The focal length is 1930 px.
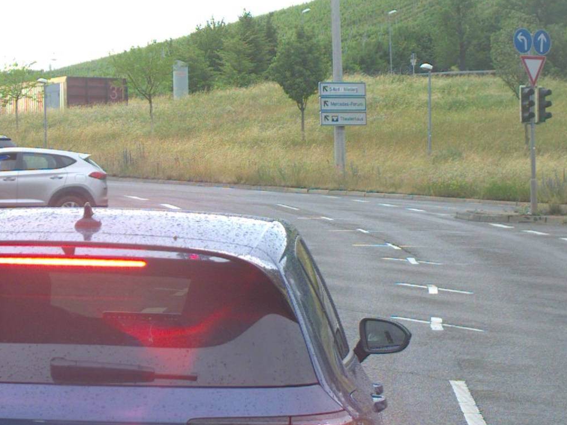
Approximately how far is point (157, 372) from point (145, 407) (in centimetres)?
19

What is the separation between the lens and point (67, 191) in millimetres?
40028

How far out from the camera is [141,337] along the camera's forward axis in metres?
4.94

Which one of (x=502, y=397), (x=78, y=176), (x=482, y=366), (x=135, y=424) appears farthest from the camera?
(x=78, y=176)

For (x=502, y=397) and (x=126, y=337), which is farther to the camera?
(x=502, y=397)

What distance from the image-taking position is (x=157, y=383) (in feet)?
15.8

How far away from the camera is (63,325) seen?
4.98 meters

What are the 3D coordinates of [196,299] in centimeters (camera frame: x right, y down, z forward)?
(-22, 22, 498)

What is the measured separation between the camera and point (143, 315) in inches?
193

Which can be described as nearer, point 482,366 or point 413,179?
point 482,366

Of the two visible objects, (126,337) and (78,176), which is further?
(78,176)

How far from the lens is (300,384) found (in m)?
4.85

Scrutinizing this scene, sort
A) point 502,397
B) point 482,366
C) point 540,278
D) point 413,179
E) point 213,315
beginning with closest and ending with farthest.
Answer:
1. point 213,315
2. point 502,397
3. point 482,366
4. point 540,278
5. point 413,179

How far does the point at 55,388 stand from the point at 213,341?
41 centimetres

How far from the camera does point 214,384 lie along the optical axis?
15.8 ft

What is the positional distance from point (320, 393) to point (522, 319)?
55.7 ft

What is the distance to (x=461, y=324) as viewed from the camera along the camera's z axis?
20.7m

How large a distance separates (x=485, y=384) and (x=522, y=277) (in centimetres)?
1236

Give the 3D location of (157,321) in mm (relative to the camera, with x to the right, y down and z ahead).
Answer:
(-317, 273, 4850)

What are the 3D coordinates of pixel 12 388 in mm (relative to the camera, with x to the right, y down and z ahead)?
(-671, 433, 4743)

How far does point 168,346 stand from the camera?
474cm

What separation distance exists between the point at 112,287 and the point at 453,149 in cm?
7045

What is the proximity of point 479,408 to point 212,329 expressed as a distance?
904 centimetres
